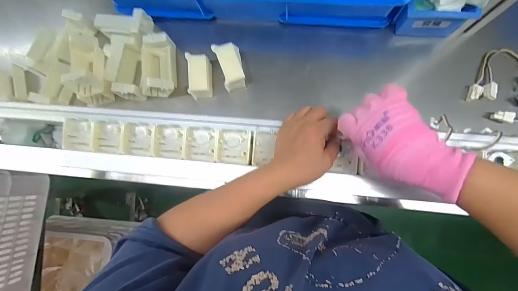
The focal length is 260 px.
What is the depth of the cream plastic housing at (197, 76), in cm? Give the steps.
Edge pixels: (193, 54), (197, 100)
Physical span ≈ 9.3 cm
Span in pixels = √((197 − 193)² + (100 − 54)²) = 46 px
Distance = focal length × physical span / span in pixels = 260 × 9.3 / 46 = 52.6 cm
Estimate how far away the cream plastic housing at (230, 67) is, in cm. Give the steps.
Edge pixels: (223, 44), (239, 88)
Physical span ≈ 9.5 cm
Span in pixels = √((239 − 223)² + (88 − 44)²) = 47 px
Distance = focal length × physical span / span in pixels = 260 × 9.5 / 47 = 52.6 cm
